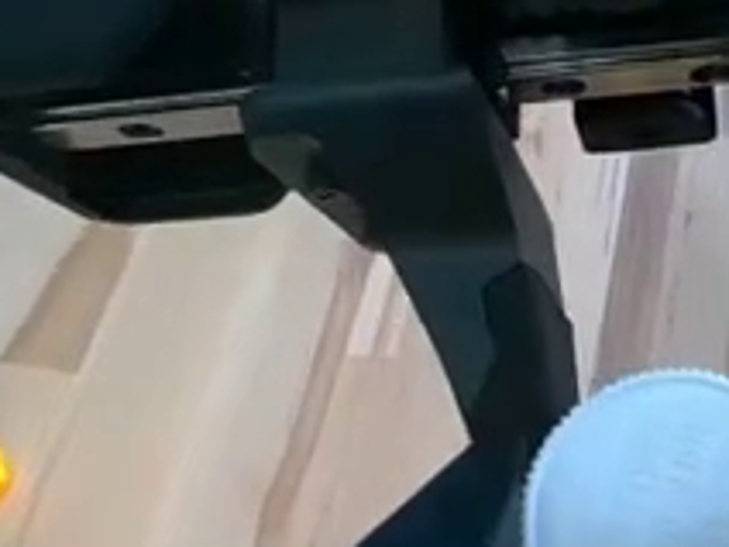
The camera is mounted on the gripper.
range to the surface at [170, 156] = 15.6 centimetres
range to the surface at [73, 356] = 42.0 centimetres
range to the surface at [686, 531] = 8.4 centimetres
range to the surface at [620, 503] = 8.6 centimetres
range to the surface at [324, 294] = 41.2 centimetres
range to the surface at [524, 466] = 9.6 centimetres
